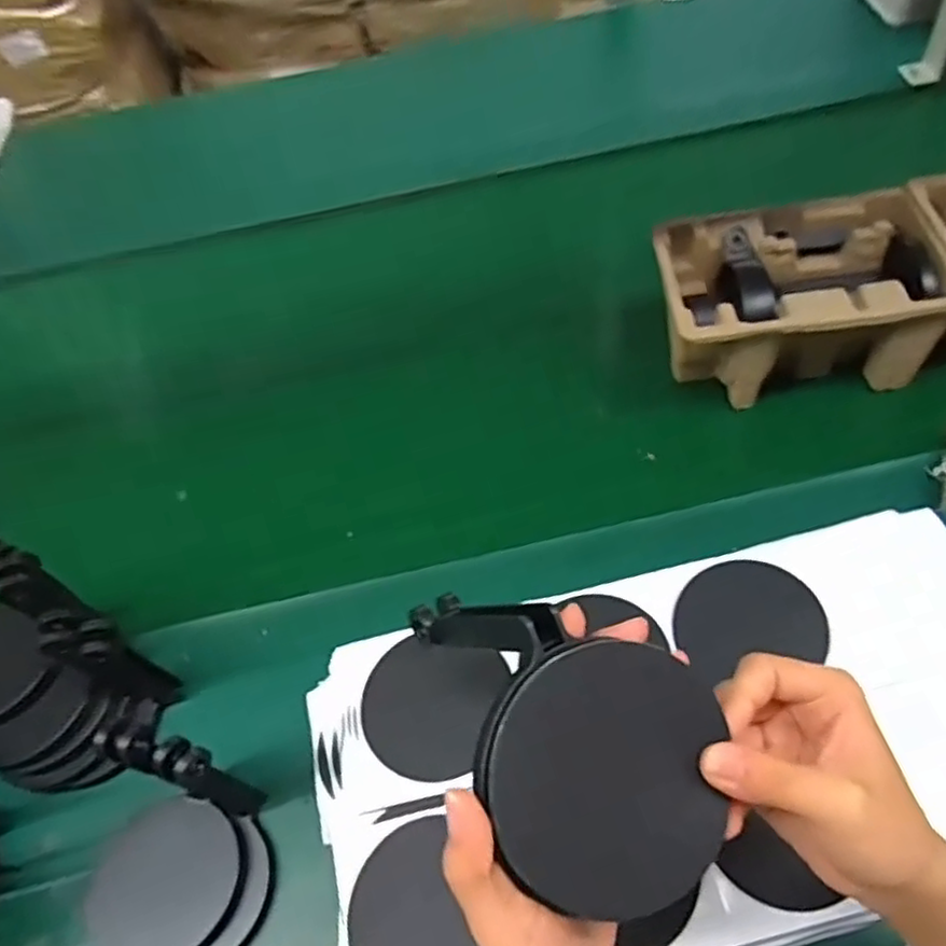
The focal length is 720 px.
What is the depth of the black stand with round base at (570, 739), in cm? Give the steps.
Endpoints: (549, 604), (549, 910)
Physical size ≈ 12.3 cm
Size in the image = 910 − 604 = 306 px
Depth = focal length × physical size ÷ size in the image = 720 × 12.3 ÷ 306 = 28.9 cm
